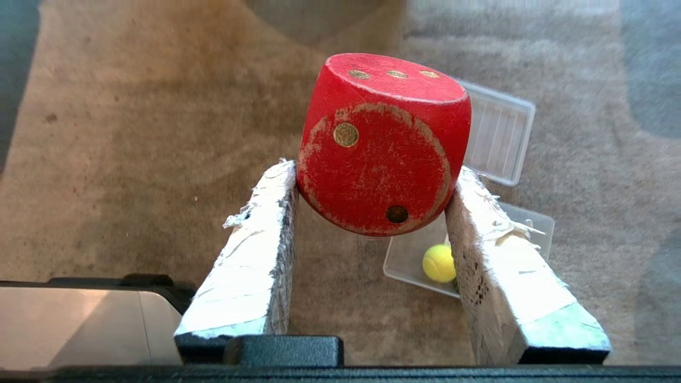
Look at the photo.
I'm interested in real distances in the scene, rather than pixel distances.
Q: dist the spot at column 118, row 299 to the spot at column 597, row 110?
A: 35.5 inches
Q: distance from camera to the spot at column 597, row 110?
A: 27.9 inches
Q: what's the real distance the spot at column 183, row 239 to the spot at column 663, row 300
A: 36.0 inches
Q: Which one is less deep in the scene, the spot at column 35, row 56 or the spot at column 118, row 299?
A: the spot at column 118, row 299
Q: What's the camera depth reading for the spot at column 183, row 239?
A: 26.0 inches
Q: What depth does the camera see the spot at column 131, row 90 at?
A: 28.3 inches
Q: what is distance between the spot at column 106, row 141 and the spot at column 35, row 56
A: 10.3 inches
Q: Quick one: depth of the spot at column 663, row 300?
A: 25.2 inches
